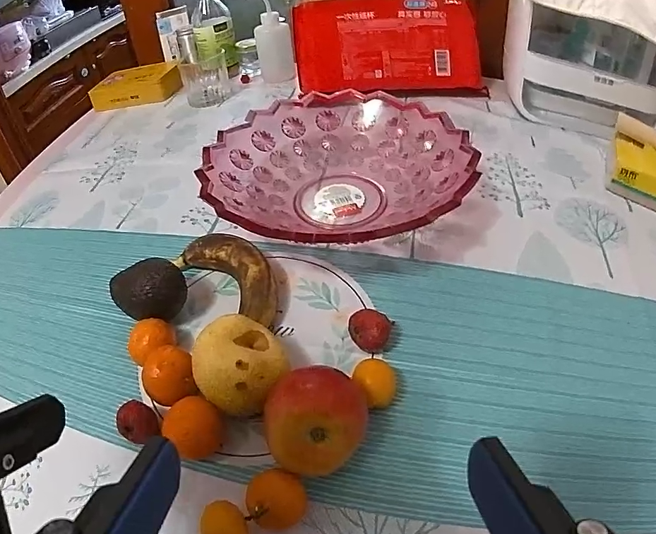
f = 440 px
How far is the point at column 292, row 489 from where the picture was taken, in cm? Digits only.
22.9
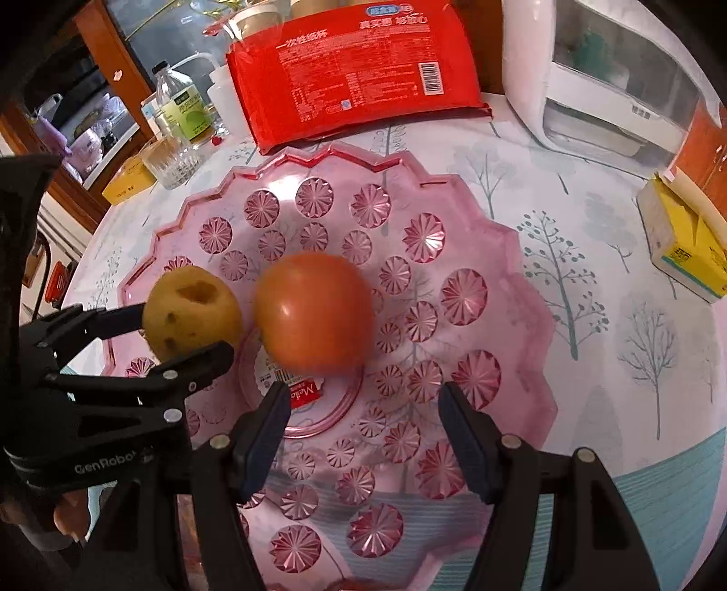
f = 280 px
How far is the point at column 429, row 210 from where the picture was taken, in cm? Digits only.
14.7
